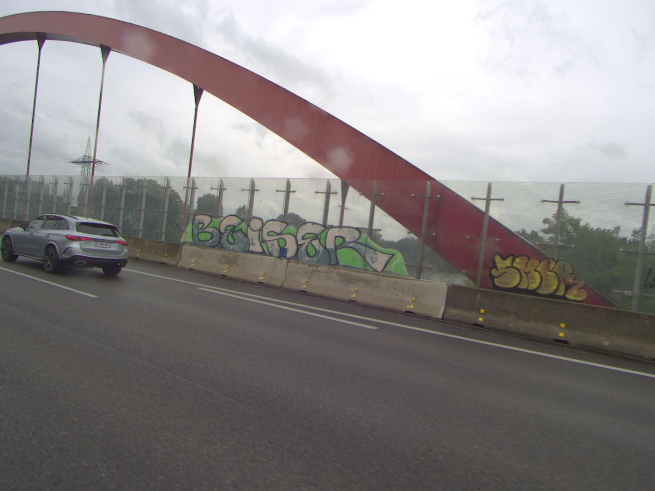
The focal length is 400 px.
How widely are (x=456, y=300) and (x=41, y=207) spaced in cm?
2938

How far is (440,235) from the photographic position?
13.6m

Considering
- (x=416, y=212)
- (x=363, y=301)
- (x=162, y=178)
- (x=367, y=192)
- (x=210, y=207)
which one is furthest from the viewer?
(x=162, y=178)

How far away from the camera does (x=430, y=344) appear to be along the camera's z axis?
26.2ft

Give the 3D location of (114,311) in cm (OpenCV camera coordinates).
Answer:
(-384, 115, 735)

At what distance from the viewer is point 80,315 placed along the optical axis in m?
6.63

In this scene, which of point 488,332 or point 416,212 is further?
point 416,212

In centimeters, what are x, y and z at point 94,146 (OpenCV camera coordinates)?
(-1539, -627, 2722)

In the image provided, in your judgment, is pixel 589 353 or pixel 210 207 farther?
pixel 210 207

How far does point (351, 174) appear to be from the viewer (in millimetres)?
15773

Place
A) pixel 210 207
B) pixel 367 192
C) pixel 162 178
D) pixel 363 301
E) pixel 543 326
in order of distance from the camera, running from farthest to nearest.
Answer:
pixel 162 178 → pixel 210 207 → pixel 367 192 → pixel 363 301 → pixel 543 326

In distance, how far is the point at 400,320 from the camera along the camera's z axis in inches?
424

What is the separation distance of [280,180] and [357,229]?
4.22 m

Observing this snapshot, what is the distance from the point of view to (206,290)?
1193cm

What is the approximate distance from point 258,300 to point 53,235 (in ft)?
20.0

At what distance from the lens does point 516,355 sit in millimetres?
8033

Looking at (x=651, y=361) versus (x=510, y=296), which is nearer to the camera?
(x=651, y=361)

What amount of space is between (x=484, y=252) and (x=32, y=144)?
36.0 m

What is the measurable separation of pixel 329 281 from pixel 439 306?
3.89m

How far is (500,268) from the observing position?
11908mm

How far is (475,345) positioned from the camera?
860 centimetres

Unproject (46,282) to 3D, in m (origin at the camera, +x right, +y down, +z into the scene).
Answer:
(-6.62, 0.85, 9.63)

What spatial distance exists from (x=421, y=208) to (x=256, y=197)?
719 cm
